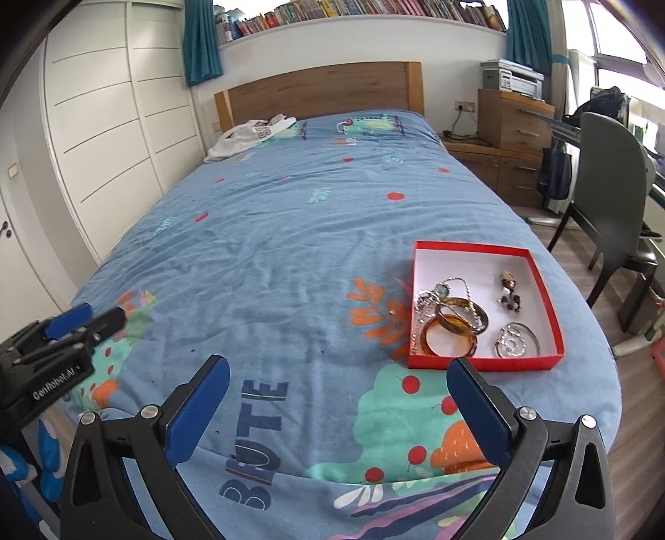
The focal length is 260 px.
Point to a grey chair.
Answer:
[607, 175]

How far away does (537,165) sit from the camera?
1.27 meters

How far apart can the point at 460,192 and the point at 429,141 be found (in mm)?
752

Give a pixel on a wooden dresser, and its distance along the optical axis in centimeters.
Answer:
[513, 121], 112.0 centimeters

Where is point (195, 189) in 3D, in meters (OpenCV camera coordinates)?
(-0.605, -0.397, 0.915)

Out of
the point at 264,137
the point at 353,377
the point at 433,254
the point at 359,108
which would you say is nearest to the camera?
the point at 353,377

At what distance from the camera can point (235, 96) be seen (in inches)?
57.61

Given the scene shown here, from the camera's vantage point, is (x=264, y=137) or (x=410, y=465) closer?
(x=410, y=465)

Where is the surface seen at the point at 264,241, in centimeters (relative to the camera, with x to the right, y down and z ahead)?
(-15.1, -8.5, 50.4)

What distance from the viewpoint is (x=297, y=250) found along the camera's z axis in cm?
46.6

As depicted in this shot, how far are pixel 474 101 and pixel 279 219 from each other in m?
1.88

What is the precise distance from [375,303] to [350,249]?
0.14 m

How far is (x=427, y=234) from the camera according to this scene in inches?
18.25

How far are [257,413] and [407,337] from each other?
0.20 meters

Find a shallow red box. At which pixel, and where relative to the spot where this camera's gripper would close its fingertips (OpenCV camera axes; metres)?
(486, 364), offset (0.165, 0.055, 0.113)

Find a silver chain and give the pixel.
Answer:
(432, 295)

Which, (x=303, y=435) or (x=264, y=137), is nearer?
(x=303, y=435)

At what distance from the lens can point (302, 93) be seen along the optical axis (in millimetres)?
1455

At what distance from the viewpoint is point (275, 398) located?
273 mm

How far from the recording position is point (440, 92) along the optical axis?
1.38m

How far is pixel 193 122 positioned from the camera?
1581mm
